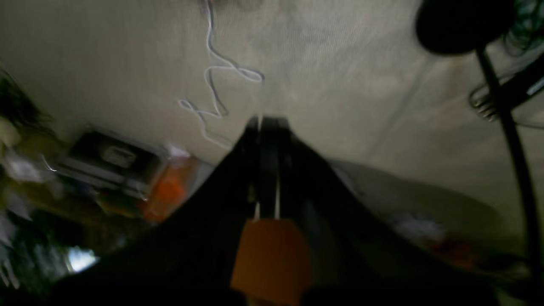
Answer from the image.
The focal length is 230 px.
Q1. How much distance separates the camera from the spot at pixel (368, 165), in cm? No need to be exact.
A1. That's 33 cm.

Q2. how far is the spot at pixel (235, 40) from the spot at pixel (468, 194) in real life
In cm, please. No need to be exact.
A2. My estimate is 36 cm.

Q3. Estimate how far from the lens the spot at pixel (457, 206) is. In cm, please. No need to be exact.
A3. Approximately 34 cm.

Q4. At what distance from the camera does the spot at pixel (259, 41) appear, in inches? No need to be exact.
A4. The depth is 9 in.

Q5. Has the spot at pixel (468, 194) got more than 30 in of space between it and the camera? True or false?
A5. false

